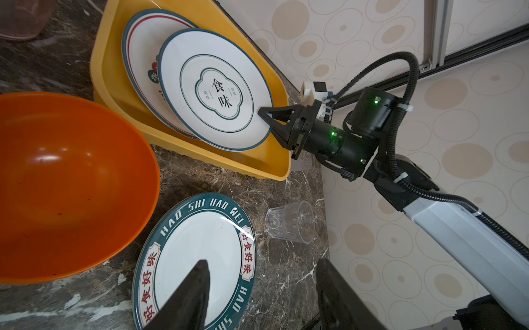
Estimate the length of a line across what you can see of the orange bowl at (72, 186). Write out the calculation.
Real size ≈ 11.2 cm
Opposite edges: (80, 98), (80, 272)
Size in the image = 272 - 98 = 174 px
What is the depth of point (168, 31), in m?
0.286
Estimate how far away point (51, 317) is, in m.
0.169
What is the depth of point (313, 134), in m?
0.312
